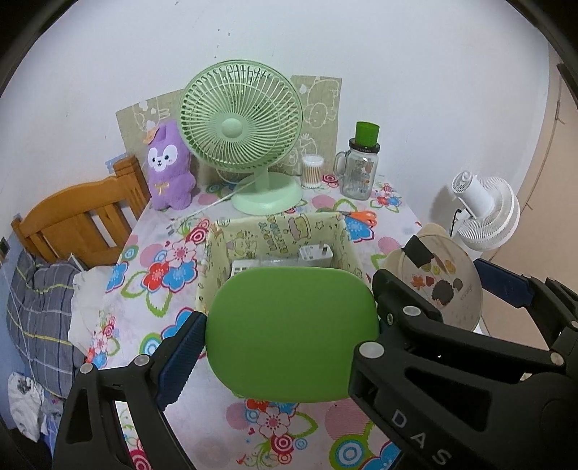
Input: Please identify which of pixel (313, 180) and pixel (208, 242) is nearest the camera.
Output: pixel (208, 242)
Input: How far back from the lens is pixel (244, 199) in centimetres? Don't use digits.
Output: fifty centimetres
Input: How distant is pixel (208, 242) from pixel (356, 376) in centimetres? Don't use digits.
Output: twenty-seven centimetres
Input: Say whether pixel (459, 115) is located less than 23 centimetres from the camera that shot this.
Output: no
